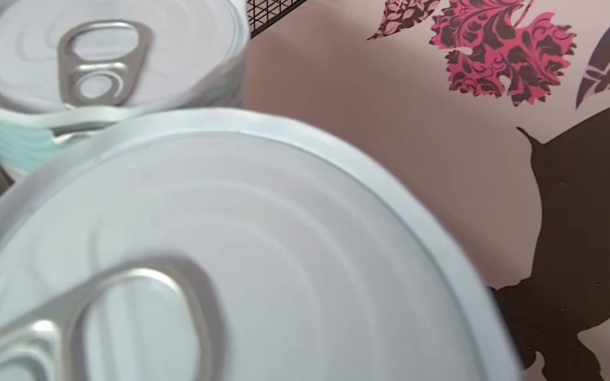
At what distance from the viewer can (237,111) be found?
0.252 feet

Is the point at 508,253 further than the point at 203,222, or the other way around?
the point at 508,253

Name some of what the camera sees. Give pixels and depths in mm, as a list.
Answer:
- pale lid (210, 301): 57 mm

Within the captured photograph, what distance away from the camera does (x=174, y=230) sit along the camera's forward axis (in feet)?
0.204

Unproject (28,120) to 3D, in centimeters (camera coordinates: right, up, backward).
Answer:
(-5.2, 1.2, -7.0)

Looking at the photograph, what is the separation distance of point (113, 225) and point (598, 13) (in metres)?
0.308

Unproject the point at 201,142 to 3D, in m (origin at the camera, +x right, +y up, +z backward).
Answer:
(-0.018, 0.008, -0.072)

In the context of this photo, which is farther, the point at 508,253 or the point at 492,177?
the point at 508,253

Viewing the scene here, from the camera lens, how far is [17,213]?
0.059m

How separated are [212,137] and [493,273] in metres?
0.408

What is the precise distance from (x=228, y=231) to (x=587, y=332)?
1.400ft

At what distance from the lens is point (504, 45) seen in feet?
1.028

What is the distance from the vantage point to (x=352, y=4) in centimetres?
35.4

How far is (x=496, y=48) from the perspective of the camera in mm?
318

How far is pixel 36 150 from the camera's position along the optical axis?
7.2 centimetres

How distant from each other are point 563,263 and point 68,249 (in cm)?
40.3

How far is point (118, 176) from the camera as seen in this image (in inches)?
2.60
